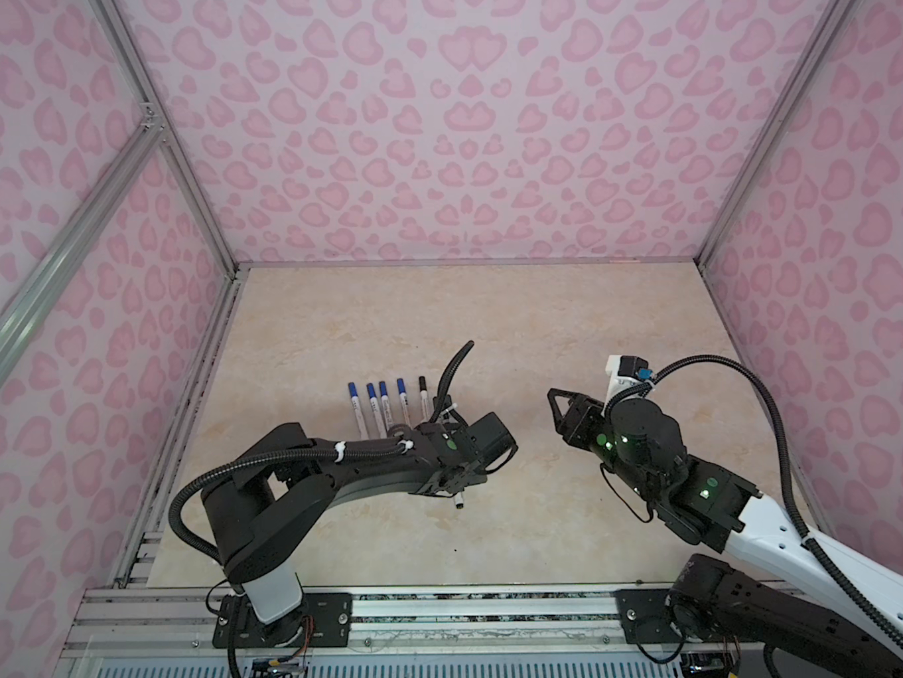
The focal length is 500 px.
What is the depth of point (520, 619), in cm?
75.9
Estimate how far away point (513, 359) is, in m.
1.05
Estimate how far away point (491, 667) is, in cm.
71.4
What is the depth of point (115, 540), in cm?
85.5
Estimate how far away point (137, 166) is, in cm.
85.3
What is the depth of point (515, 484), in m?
0.88
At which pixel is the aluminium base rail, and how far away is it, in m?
(492, 616), 0.762 m
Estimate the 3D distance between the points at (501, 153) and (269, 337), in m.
0.64
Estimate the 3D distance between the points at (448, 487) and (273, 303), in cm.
71.2
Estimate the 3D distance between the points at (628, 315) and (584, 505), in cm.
46.0
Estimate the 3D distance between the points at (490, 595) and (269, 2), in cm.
103.0
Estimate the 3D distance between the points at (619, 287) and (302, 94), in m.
0.82
